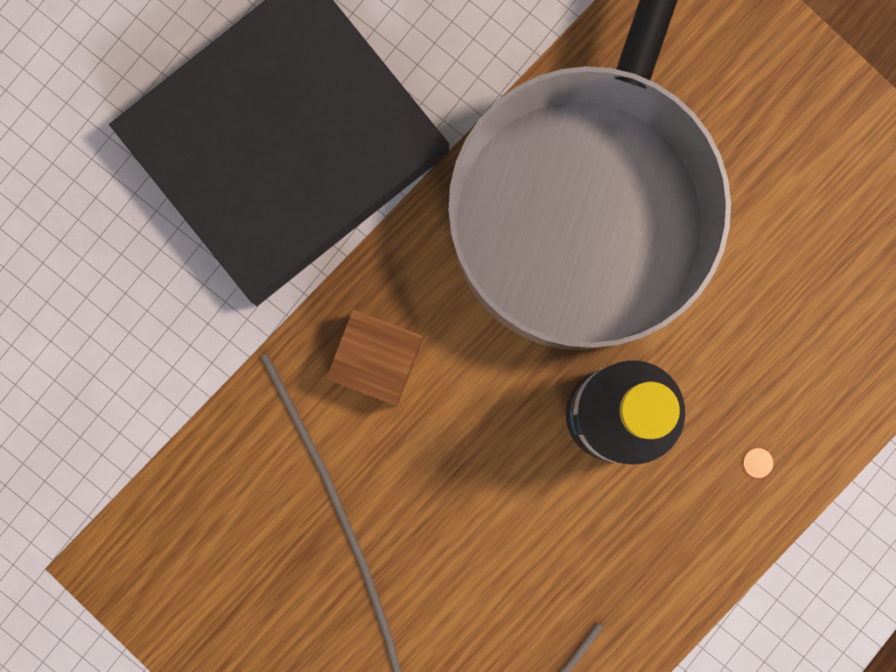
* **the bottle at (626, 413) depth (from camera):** 0.99 m
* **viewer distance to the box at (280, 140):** 1.19 m
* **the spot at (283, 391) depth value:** 1.22 m
